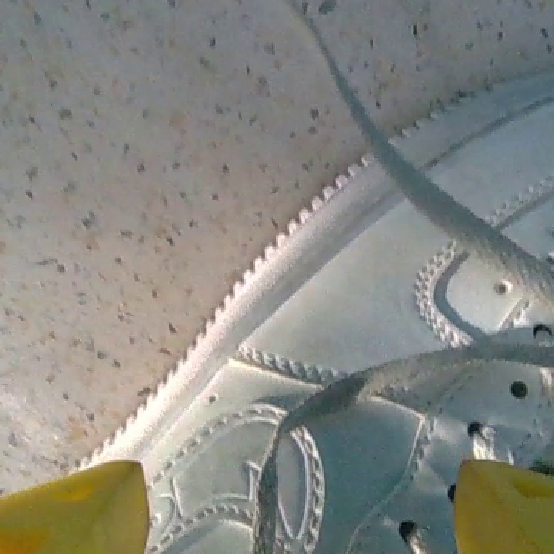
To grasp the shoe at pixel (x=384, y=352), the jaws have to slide right.
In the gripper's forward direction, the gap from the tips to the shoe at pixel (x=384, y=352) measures 1.7 in.
